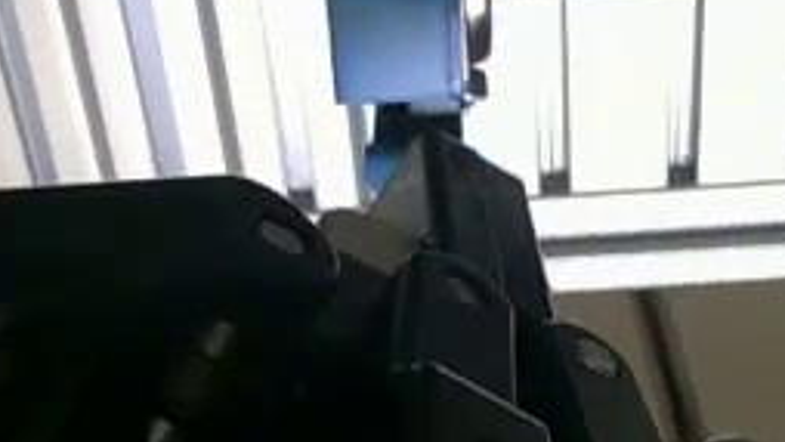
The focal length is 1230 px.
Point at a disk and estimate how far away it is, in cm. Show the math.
Position in the image: (397, 23)
Opposite edges: (332, 28), (462, 20)
Size in the image = √((462 − 332)² + (28 − 20)²) = 130 px
Real size ≈ 2.0 cm
Depth = focal length × real size / size in the image = 1230 × 2.0 / 130 = 18.9 cm
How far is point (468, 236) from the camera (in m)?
0.139
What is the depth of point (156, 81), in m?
0.368
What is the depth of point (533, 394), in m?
0.120
